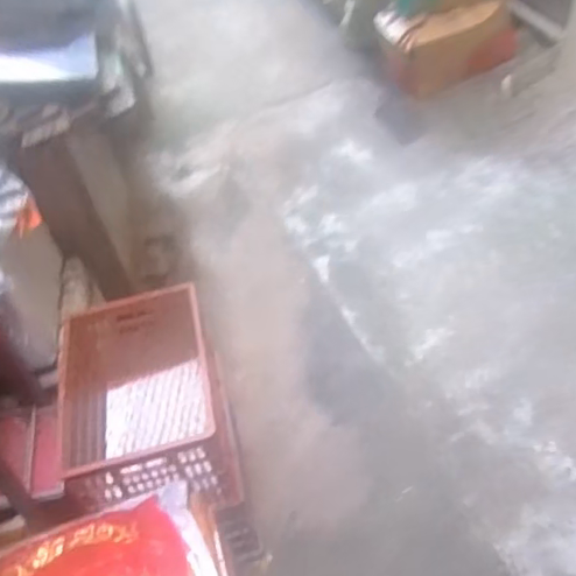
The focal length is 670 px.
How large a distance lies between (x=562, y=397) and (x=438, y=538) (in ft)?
1.819

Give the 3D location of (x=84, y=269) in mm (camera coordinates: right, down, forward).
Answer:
(-568, -49, 1922)

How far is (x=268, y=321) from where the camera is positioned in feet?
7.069

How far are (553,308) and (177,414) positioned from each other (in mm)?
1212

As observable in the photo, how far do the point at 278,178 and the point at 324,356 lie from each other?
3.501ft

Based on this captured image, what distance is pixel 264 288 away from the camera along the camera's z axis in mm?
2301

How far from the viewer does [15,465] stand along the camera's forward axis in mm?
1332

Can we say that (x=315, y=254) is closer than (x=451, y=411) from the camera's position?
No

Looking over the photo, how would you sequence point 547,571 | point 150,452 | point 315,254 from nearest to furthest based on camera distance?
point 150,452, point 547,571, point 315,254

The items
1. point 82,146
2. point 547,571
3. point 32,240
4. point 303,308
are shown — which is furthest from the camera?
point 303,308

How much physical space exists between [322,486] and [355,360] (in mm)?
455

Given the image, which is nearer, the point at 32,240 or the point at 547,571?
the point at 547,571

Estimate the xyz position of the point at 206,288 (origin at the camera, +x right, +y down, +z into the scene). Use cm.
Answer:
(-27.6, 0.4, 232.6)

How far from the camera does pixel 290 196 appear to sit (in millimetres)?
2725

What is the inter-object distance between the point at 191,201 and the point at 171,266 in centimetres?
40.5

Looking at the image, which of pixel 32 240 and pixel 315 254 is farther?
pixel 315 254

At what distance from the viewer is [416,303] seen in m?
2.145

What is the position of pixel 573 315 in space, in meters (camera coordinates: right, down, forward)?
(0.884, 0.084, 2.024)

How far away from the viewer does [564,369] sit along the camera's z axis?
1.862 metres

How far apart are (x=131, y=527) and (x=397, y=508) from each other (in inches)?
26.00

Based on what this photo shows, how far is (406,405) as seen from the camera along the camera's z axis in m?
1.825

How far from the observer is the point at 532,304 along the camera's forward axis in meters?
2.085

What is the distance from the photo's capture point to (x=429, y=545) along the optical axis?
59.48 inches
